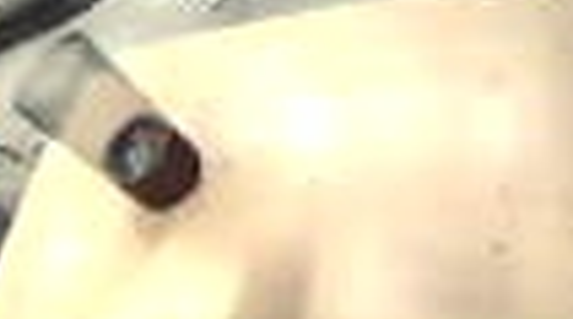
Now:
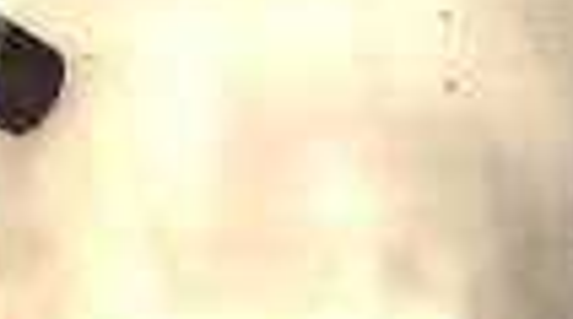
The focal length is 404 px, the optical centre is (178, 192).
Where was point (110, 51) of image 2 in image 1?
[240, 161]
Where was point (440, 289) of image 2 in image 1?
out of view
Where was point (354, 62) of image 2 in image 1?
[430, 217]
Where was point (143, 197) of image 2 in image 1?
[250, 288]
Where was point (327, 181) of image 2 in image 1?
[395, 305]
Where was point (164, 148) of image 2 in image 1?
[274, 254]
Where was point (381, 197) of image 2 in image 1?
out of view
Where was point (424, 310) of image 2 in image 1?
out of view
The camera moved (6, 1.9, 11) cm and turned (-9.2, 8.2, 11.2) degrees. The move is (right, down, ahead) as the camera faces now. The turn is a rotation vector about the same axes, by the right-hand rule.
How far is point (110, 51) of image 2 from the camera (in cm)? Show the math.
Same point in image 1: (240, 161)
Lens distortion: small
With the camera's turn undone = (240, 161) rotated by (9.2, -8.2, -11.2) degrees = (169, 89)
Parallax in x = 169 - 110 = 59 px
Pixels from centre = 169 - 178 = -9 px
Depth = (focal length · move right - pixels from centre · move ahead) / parallax = (404 · 6 - (-9) · 11) / 59 = (2424 - (-99)) / 59 = 2523 / 59 = 42.8 cm
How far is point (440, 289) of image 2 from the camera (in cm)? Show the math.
Same point in image 1: out of view, so can't triangulate
Depth by eye ≈ 22.8 cm
